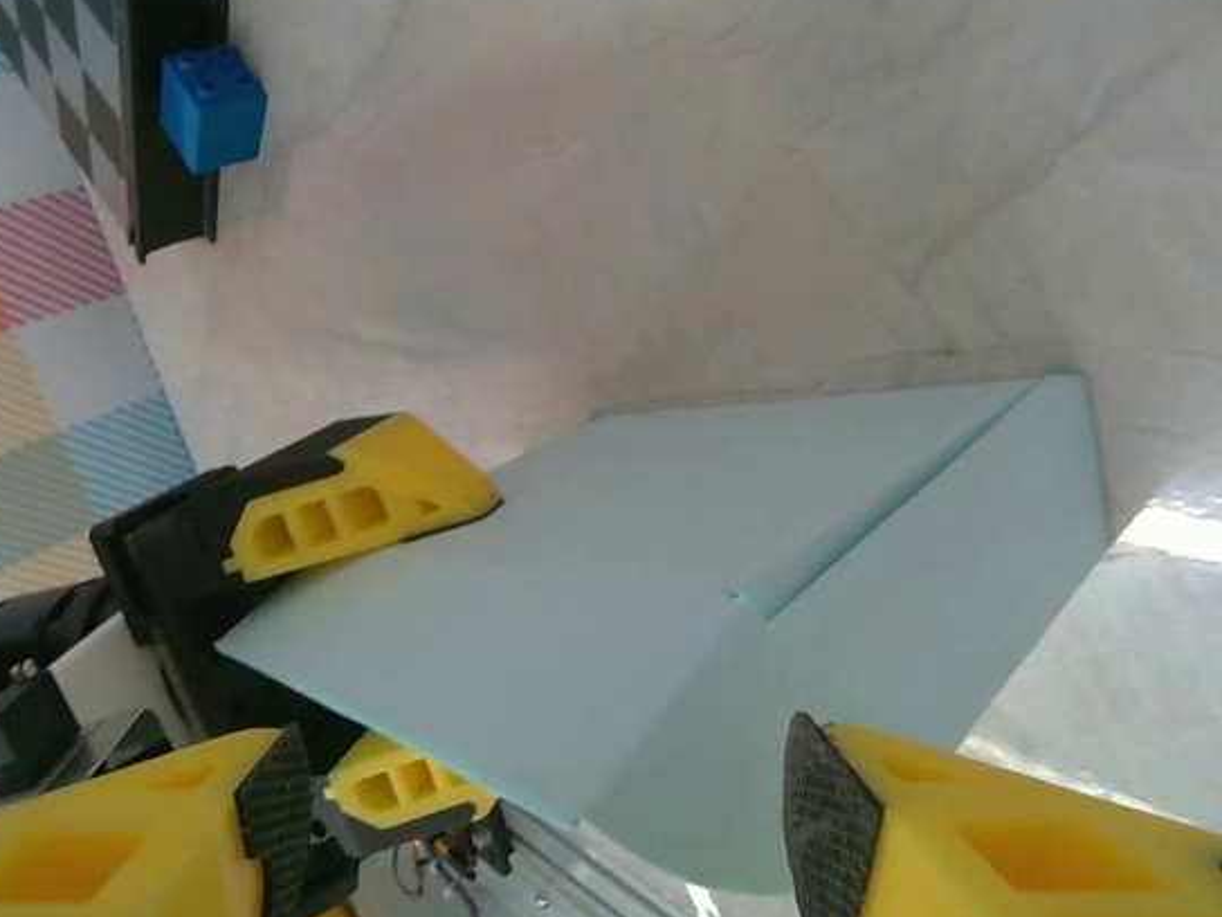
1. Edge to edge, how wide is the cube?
4.6 cm
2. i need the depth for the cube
36.6 cm
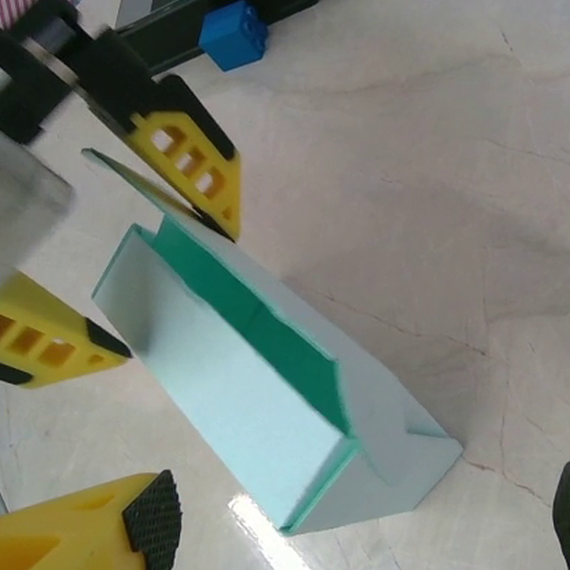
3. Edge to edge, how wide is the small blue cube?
5.4 cm
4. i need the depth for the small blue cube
40.5 cm
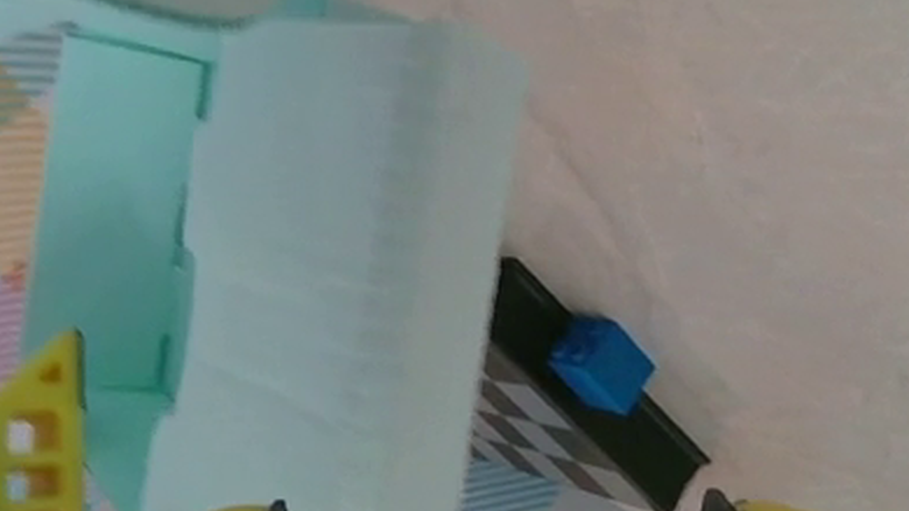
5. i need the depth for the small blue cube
46.8 cm
